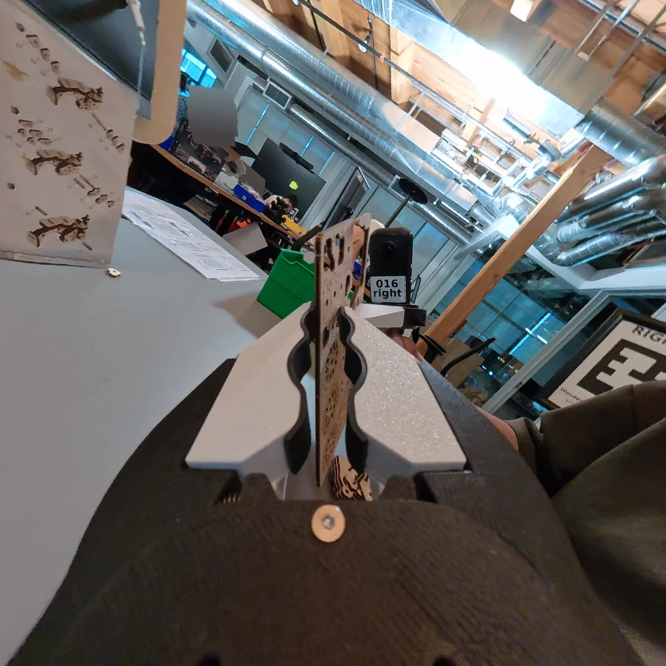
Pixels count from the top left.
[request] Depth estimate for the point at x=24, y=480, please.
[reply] about 11.9 centimeters
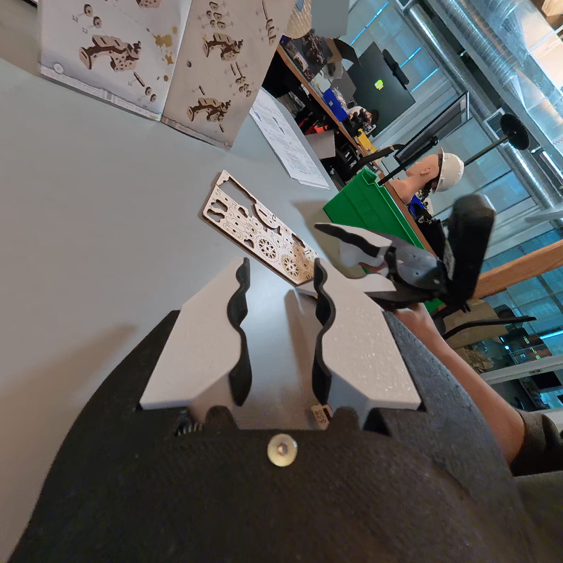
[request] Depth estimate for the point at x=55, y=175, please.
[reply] about 13.8 centimeters
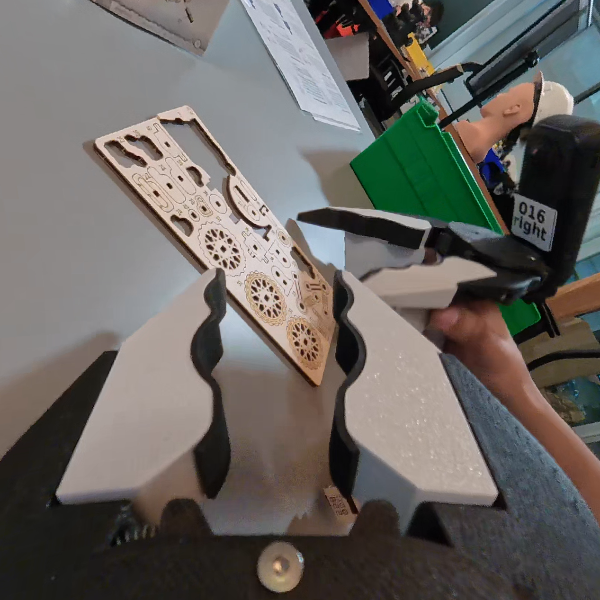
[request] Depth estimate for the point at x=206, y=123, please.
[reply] about 24.9 centimeters
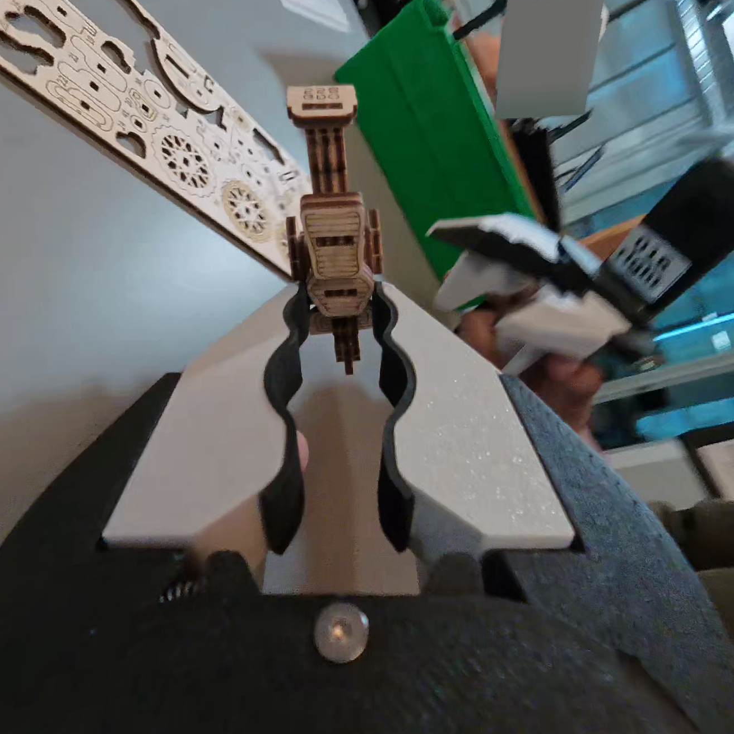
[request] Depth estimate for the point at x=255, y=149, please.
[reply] about 23.4 centimeters
